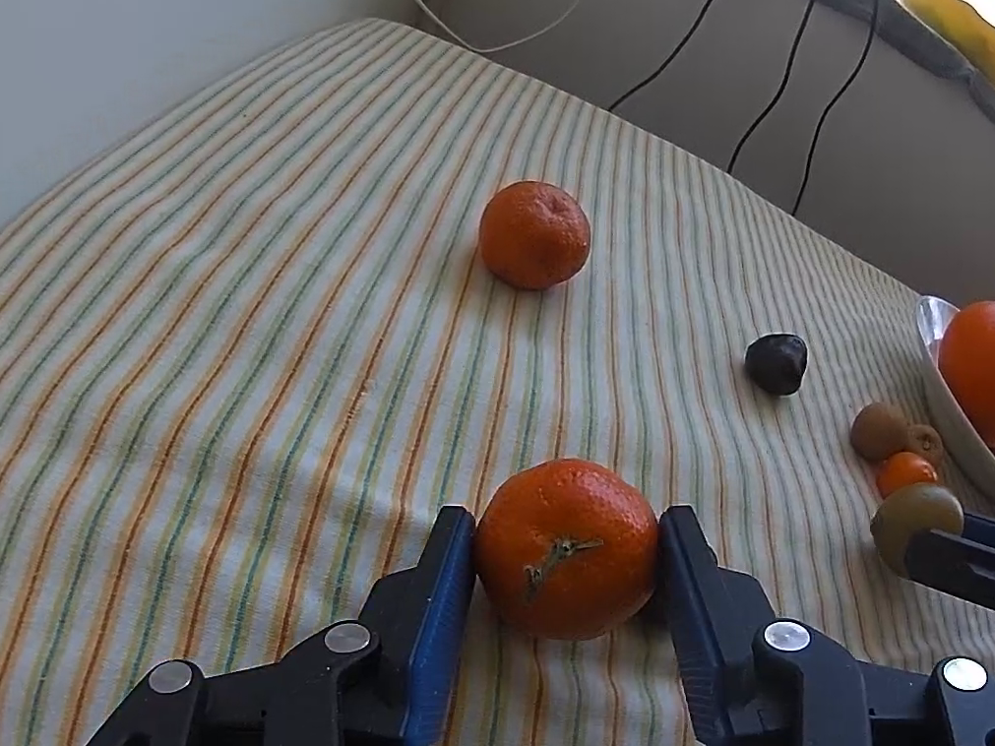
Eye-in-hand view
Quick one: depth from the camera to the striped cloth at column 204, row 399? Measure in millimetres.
128mm
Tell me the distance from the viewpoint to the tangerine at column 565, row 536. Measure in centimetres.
10cm
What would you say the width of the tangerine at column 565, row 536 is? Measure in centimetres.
3cm
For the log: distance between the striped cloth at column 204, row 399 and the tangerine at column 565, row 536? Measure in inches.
4in
